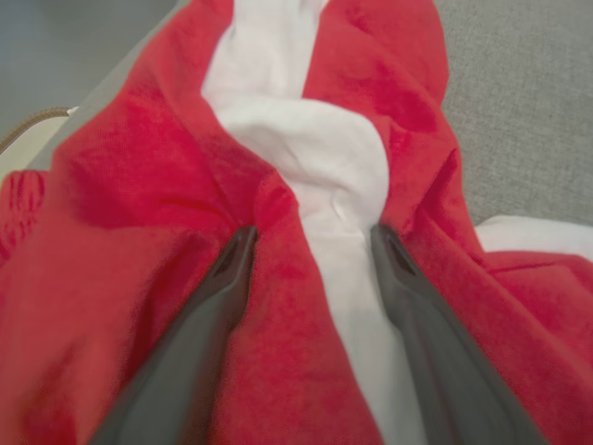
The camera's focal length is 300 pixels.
From the look of it, point (591, 217) is 9 centimeters from the camera.
The distance from the camera to point (433, 332) is 6 centimeters.
The camera depth at point (455, 342) is 6 centimeters.
